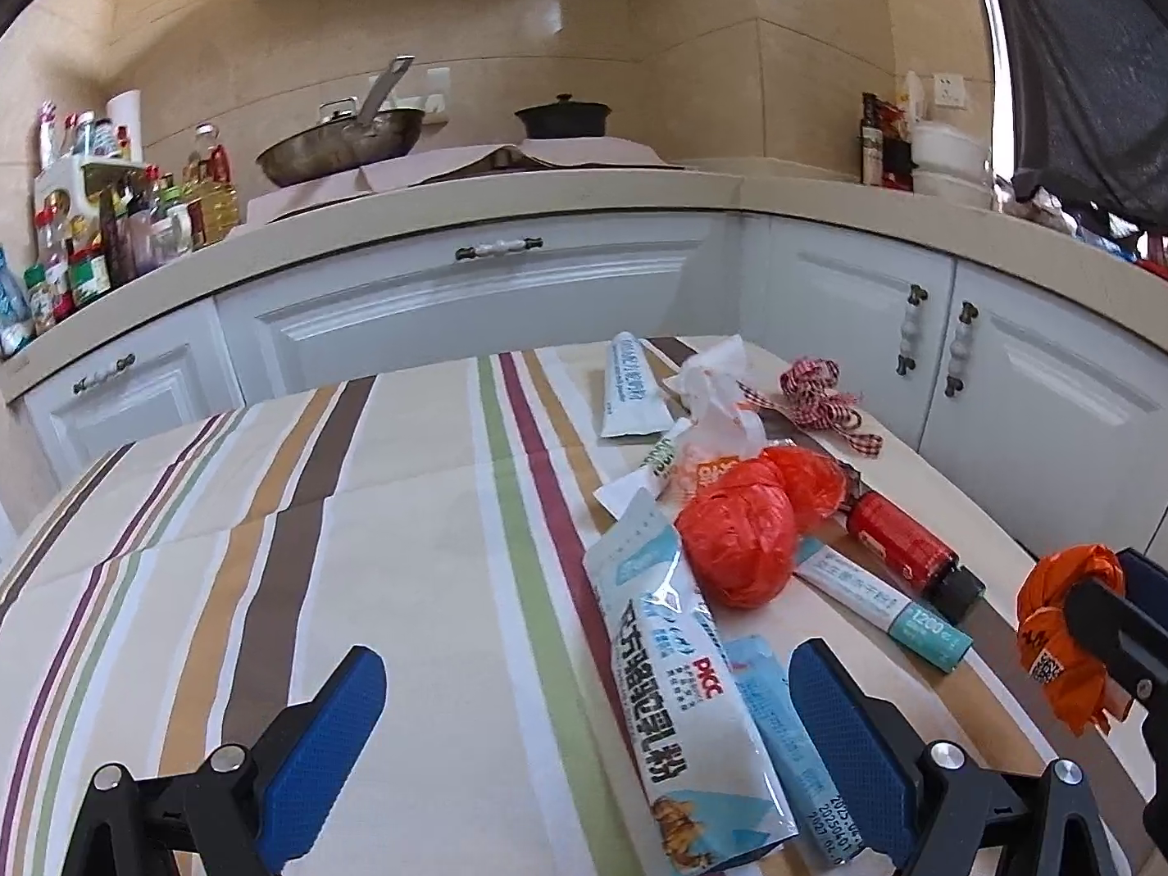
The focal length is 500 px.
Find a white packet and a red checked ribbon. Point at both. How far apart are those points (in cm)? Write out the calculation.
White packet: at (712, 791), depth ≈ 10.9 cm
Red checked ribbon: at (813, 402), depth ≈ 29.4 cm
Gap across the image ≈ 18.0 cm
Depth gap = 29.4 - 10.9 = 18.5 cm
Straight-line distance = sqrt(gap across the image^2 + depth gap^2) = sqrt(18.0^2 + 18.5^2) = 25.8 cm
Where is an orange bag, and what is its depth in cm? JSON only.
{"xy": [735, 528], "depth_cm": 16.7}
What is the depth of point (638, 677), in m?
0.143
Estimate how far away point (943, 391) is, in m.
0.498
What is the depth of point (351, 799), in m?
0.126
